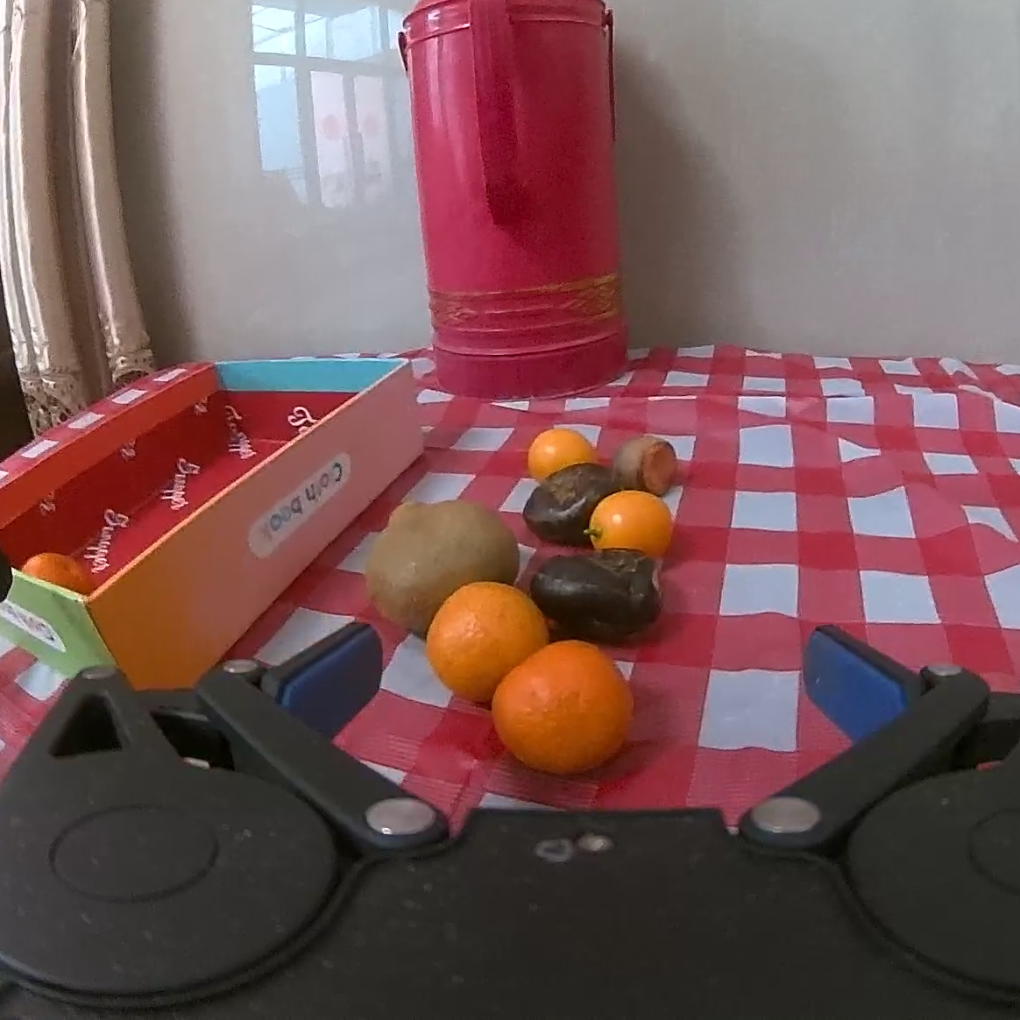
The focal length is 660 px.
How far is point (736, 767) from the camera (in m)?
0.173
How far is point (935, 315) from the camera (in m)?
0.499
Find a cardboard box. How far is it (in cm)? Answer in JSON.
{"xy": [132, 495], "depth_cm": 33.0}
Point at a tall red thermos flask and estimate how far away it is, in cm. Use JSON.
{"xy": [507, 40], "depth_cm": 31.8}
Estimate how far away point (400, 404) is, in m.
0.350
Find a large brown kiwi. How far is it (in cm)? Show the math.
Position in the image: (429, 551)
Edges: (369, 595), (501, 518)
Apparent size = √((501 - 369)² + (595 - 518)²) = 153 px
Physical size ≈ 5.5 cm
Depth = focal length · physical size / apparent size = 660 · 5.5 / 153 = 23.7 cm
